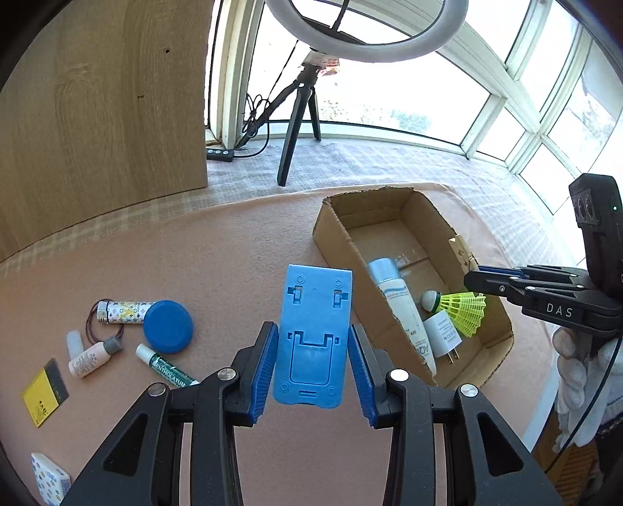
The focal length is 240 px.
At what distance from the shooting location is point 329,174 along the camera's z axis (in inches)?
15.72

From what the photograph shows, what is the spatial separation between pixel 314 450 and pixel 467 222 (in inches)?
19.80

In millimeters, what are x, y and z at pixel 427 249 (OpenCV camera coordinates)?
(172, -24, 330)

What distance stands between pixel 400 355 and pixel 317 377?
0.122m

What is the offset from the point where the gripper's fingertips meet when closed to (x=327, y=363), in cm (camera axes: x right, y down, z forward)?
(0.8, 1.4, -1.7)

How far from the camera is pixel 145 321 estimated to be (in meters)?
0.175

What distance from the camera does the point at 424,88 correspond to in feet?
1.588

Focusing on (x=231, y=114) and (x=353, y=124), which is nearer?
(x=231, y=114)

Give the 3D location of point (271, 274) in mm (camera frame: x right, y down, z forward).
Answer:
(-46, 10, 261)

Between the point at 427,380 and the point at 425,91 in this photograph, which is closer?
the point at 427,380

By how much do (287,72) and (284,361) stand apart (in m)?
0.437

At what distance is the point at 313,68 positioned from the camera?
0.262 metres

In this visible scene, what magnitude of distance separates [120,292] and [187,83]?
25.6cm

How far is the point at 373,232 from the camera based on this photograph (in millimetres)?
329

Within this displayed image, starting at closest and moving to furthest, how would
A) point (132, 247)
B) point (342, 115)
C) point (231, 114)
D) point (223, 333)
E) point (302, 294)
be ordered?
point (302, 294) → point (223, 333) → point (132, 247) → point (231, 114) → point (342, 115)

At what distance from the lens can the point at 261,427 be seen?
6.78 inches

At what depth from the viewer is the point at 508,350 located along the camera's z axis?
198 mm

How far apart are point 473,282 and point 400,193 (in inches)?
7.38

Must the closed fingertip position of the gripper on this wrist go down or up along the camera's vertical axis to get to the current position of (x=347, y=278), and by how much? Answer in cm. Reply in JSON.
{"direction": "up", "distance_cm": 2.8}

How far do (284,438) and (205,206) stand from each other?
292 millimetres

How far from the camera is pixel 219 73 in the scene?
27.6 cm

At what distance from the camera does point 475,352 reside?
257mm

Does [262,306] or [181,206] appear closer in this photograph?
[262,306]

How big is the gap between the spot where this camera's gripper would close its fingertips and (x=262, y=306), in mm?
119

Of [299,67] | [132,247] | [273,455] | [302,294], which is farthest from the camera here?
[299,67]

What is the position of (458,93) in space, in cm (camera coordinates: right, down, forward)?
(47.7, -56.3, 52.4)

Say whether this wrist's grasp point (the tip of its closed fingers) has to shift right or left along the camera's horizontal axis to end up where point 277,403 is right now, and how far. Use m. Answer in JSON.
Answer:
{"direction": "left", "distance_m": 0.031}
